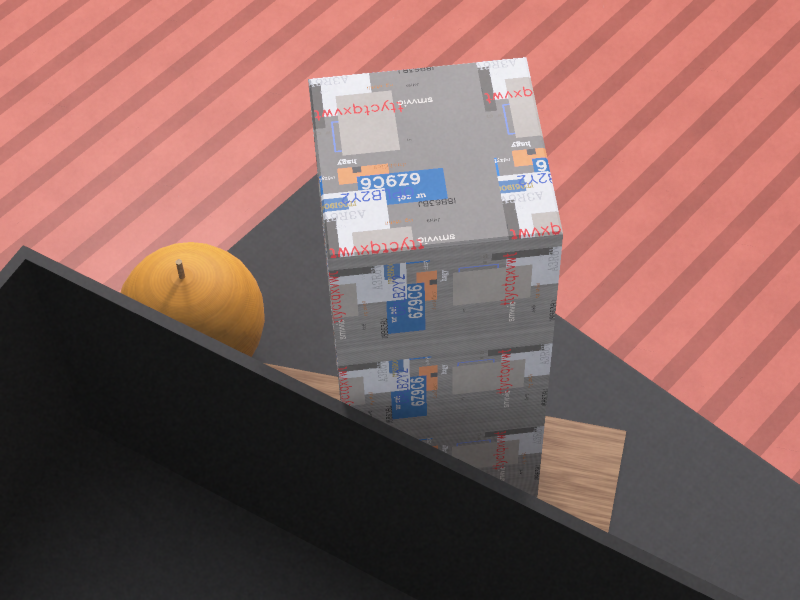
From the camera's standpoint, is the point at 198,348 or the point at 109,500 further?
the point at 109,500

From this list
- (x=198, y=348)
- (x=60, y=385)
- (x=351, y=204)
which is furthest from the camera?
(x=60, y=385)

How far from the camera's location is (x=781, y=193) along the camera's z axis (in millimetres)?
1707

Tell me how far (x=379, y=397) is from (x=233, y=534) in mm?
131

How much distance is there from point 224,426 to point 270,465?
2.3 centimetres

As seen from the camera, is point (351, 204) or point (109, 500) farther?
point (109, 500)

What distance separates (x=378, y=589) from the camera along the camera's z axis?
64.3 centimetres

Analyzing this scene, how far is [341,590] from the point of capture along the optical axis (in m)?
0.64

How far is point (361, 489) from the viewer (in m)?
0.59

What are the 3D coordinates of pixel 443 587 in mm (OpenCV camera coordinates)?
(16, 106, 618)

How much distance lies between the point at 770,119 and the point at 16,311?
50.77 inches

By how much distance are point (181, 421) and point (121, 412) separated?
0.121 feet

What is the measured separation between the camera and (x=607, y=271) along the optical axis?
5.438 ft

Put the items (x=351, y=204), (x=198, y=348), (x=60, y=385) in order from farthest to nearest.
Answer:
(x=60, y=385) > (x=198, y=348) > (x=351, y=204)

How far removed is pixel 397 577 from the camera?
0.63 m

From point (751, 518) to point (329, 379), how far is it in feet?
0.59

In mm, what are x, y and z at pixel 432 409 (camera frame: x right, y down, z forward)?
(11, 37, 567)

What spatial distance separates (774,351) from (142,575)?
1057mm

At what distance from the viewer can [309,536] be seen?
0.65 meters

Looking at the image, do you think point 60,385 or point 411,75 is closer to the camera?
point 411,75

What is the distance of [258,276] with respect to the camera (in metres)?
0.73

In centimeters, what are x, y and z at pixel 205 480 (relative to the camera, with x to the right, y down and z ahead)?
(-7.7, 7.1, 66.3)

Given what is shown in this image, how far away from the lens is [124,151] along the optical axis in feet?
5.76
